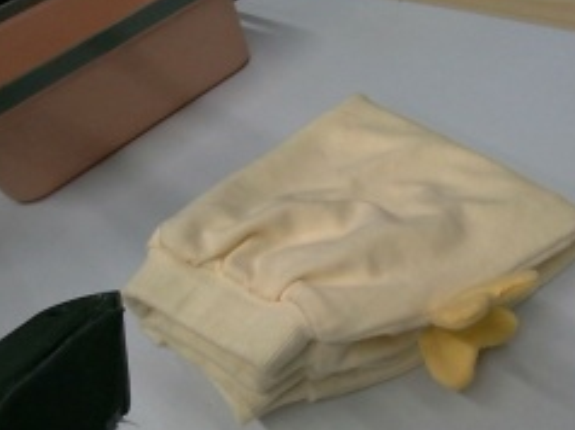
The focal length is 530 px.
[request] From the garment near (358,262), how far is the bin near (78,80) (inches)? A rough figure will do. Spell it out.
[reply] Twelve inches
